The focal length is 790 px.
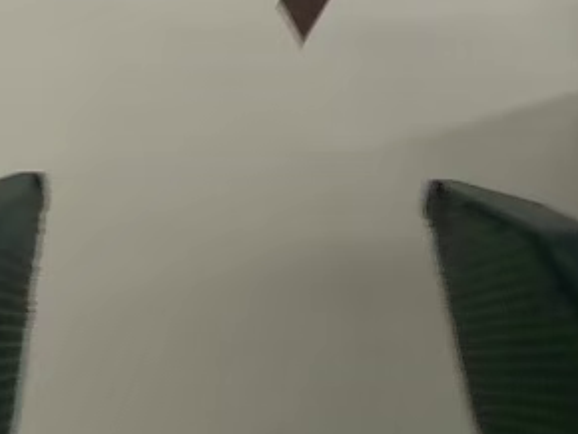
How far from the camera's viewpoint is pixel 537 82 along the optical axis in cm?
24.2

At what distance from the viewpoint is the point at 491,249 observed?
0.089 metres

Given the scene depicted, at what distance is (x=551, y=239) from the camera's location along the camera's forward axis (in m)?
0.079

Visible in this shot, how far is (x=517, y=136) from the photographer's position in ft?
0.739

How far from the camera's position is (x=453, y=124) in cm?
22.8

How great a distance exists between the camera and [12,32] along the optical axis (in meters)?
0.275

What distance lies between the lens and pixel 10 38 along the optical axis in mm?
272

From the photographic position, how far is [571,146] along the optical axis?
223 mm
